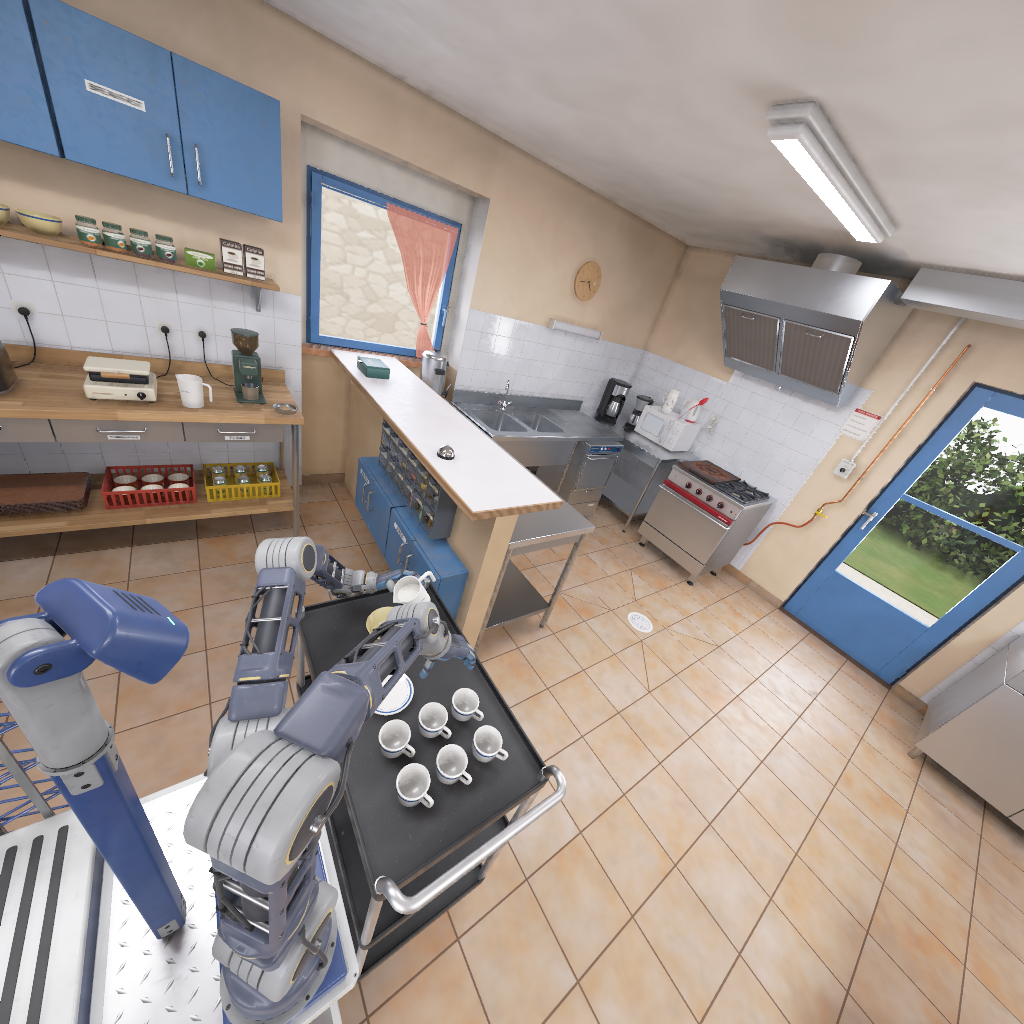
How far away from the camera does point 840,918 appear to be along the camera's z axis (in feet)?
5.473

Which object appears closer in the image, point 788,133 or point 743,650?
point 788,133

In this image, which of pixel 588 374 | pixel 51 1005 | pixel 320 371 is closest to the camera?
pixel 51 1005

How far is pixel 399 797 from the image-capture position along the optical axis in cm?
84.7

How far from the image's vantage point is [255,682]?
2.382 ft

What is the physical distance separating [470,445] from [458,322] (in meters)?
1.694

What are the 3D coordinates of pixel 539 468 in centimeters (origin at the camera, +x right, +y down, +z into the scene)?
(28.5, -45.2, 406.5)

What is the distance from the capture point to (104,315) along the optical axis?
199.5 centimetres

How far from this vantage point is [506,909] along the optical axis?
4.624ft

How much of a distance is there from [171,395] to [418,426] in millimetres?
1305

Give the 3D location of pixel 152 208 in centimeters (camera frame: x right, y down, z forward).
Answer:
(-173.5, -146.5, 189.0)

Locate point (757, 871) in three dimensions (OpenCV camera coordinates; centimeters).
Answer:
(108.7, 159.1, 173.3)

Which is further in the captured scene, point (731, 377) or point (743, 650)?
point (731, 377)

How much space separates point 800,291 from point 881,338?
69.4cm

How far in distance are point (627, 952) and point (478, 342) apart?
355.2 cm

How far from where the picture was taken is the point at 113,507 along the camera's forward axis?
210.2 centimetres

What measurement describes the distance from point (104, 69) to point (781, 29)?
2266 mm

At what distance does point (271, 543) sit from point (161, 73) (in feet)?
6.725

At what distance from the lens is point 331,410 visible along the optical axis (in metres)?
3.039

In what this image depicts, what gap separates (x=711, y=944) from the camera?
4.862 ft

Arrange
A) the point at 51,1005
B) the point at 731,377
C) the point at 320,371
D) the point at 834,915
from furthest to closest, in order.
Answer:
the point at 731,377 → the point at 320,371 → the point at 834,915 → the point at 51,1005

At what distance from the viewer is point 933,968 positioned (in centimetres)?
160.8
